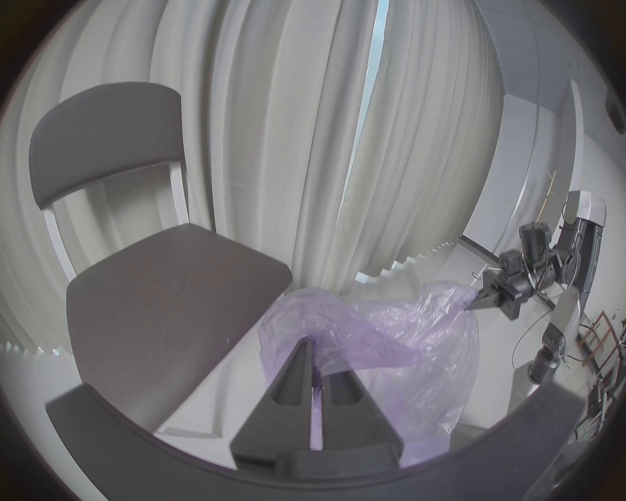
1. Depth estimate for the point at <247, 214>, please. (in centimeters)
About 47 centimeters
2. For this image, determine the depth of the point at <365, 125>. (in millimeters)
About 445 millimeters
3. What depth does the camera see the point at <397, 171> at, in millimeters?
About 719 millimeters
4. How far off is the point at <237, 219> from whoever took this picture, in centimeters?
About 43 centimeters
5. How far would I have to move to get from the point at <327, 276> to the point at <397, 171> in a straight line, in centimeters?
About 61 centimeters
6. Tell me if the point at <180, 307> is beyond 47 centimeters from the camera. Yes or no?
No
